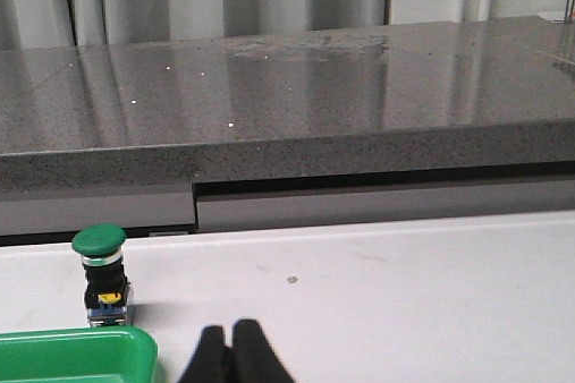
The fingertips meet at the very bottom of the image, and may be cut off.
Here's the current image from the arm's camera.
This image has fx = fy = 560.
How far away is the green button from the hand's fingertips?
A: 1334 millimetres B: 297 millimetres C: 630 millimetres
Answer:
B
